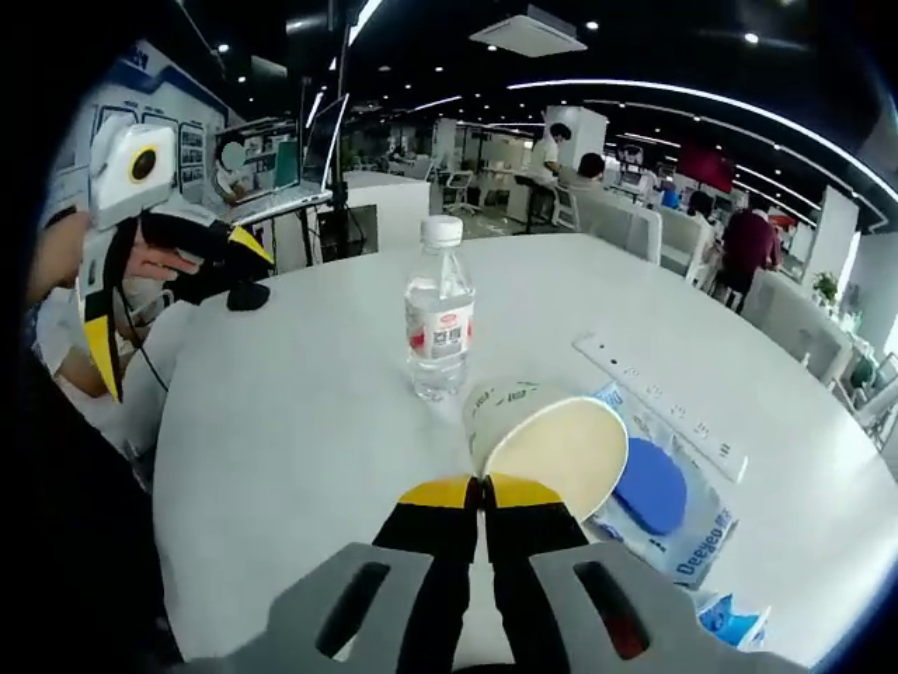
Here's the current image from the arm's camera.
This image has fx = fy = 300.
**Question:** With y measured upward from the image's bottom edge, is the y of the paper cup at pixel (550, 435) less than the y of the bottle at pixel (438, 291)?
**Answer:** yes

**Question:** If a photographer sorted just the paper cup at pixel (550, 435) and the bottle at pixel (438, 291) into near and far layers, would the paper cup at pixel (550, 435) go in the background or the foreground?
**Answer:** the foreground

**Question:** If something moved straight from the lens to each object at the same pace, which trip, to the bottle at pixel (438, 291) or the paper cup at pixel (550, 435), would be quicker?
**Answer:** the paper cup

